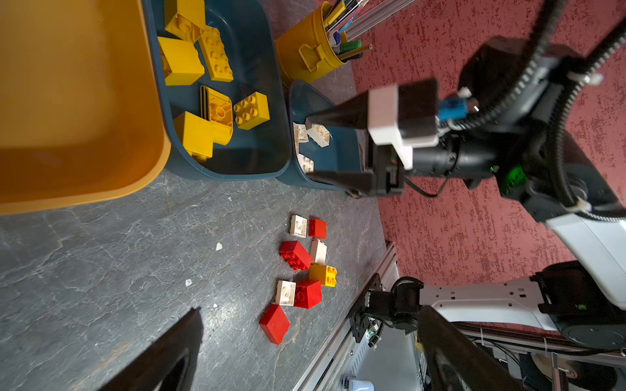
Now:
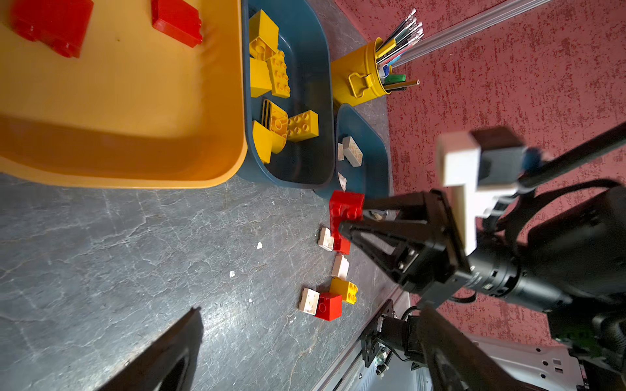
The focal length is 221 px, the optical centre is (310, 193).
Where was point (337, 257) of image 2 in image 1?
[313, 242]
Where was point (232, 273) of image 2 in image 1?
[188, 281]
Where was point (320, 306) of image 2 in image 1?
[299, 295]
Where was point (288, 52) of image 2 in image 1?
[224, 29]
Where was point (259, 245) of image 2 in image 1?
[218, 246]
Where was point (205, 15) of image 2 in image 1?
out of view
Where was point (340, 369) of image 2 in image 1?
[330, 351]
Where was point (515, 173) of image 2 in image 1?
moved
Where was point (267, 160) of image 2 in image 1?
[209, 154]
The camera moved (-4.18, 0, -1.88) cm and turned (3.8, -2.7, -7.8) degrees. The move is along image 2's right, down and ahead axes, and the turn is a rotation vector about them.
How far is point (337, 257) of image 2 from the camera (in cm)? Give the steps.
Match in image 1: (313, 242)
Lens distortion: small
Corrected for the turn = (313, 242) rotated by (-3.8, 2.7, 7.8) degrees = (316, 258)
Disparity in x = 316 − 337 = -21 px
Pixels from centre = 316 − 310 = 6 px
Depth = (focal length × move right − pixels from centre × move ahead) / disparity = (221 × (-4.18) − 6 × (-1.88)) / (-21) = (-923.78 − (-11.28)) / (-21) = -912.5 / (-21) = 43.5 cm
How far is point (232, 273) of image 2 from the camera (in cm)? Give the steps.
Match in image 1: (188, 281)
Lens distortion: small
Corrected for the turn = (188, 281) rotated by (-3.8, 2.7, 7.8) degrees = (187, 279)
Disparity in x = 187 − 232 = -45 px
Pixels from centre = 187 − 310 = -123 px
Depth = (focal length × move right − pixels from centre × move ahead) / disparity = (221 × (-4.18) − (-123) × (-1.88)) / (-45) = (-923.78 − 231.24) / (-45) = -1155.02 / (-45) = 25.7 cm
